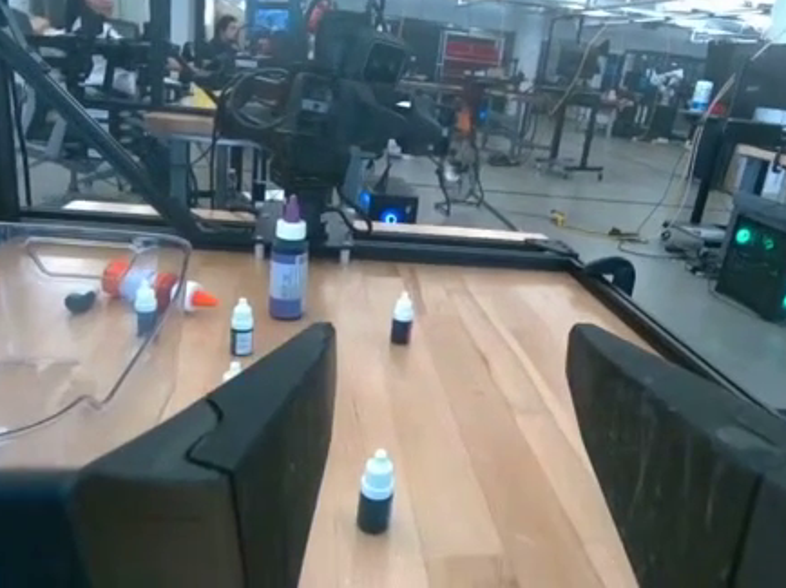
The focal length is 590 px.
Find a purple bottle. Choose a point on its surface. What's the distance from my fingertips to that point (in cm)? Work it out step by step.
Where the fingertips would meet: at (461, 361), depth: about 10.9 cm
Purple bottle: at (288, 252), depth: about 56.4 cm
Ahead = object depth - fingertip depth = 56.4 - 10.9 = 45.5 cm
Right of the fingertips: about -12.1 cm
Down from the fingertips: about -2.7 cm
Straight-line distance = sqrt(ahead^2 + right^2 + down^2) = sqrt(45.5^2 + (-12.1)^2 + (-2.7)^2) = 47.2 cm
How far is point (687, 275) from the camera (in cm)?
400.0
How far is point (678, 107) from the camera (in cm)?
478.9
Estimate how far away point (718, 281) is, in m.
3.73
